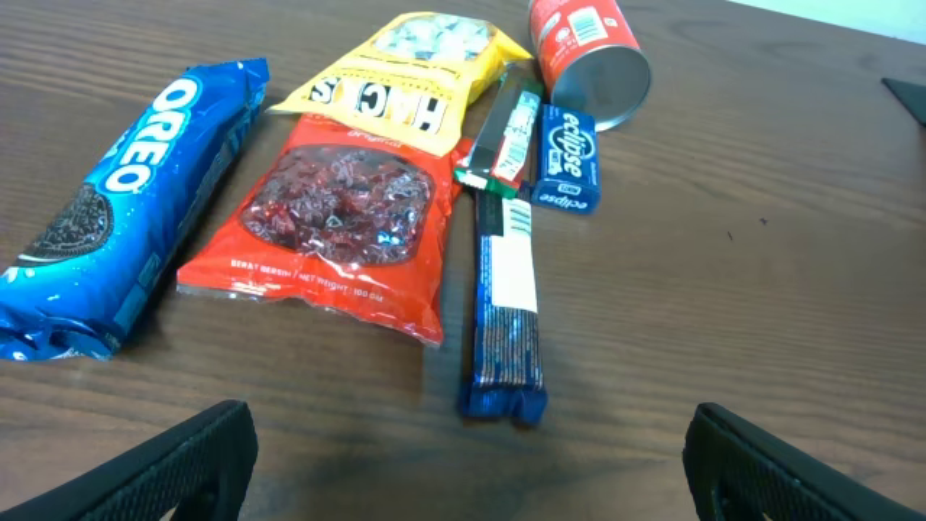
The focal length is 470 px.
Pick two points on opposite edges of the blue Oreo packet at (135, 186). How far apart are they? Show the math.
Actual size ≈ 16.0 cm
Endpoints: (31, 360), (208, 66)
Size in the image = √((208 − 31)² + (360 − 66)²) = 343 px
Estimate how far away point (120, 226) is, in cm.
18.4
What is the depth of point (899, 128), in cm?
44.5
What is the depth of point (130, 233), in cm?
18.5
